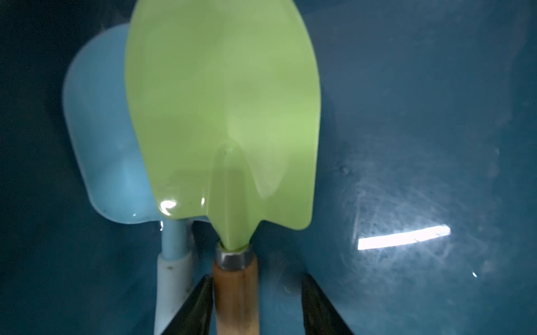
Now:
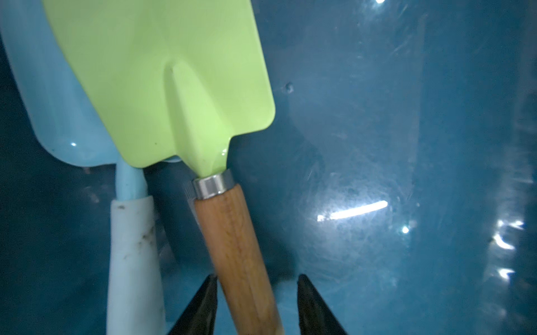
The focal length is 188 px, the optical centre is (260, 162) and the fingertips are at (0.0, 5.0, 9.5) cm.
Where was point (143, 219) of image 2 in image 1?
[185, 275]
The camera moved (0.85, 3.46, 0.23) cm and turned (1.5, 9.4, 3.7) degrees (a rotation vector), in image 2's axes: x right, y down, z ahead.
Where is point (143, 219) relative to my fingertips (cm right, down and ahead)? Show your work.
Same point in image 1: (185, 275)
Lens distortion: small
With the camera's turn undone = (185, 275) rotated by (-1.5, -9.4, -3.7) degrees = (153, 298)
Parallax in y = 298 - 219 = 79 px
Pixels from centre = 298 - 162 = 136 px
Depth = (focal length * move down - pixels from centre * move ahead) / parallax = (188 * 3.46 - 136 * 0.23) / 79 = (650.48 - 31.28) / 79 = 619.2 / 79 = 7.8 cm
Right of the camera: about -4.9 cm
Down from the camera: about 2.2 cm
From the fingertips = (right, down, depth) - fingertips = (-4.9, 2.2, 7.8) - (0.0, 5.0, 9.5) = (-4.9, -2.8, -1.7) cm
Between the fingers? no
